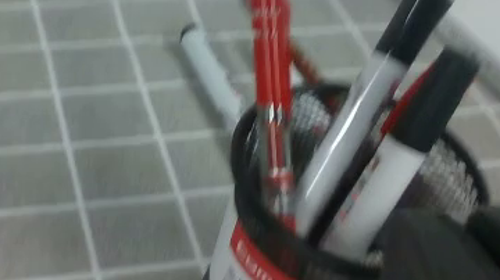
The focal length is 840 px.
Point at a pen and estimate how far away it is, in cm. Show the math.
Position in the image: (404, 149)
Edge pixels: (381, 144), (419, 167)
Apparent size = √((419 − 381)² + (167 − 144)²) = 44 px
Real size ≈ 1.5 cm
Distance from the camera = focal length × real size / apparent size = 840 × 1.5 / 44 = 28.6 cm
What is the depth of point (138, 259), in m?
0.377
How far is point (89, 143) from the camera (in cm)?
42.5
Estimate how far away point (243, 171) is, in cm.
28.9
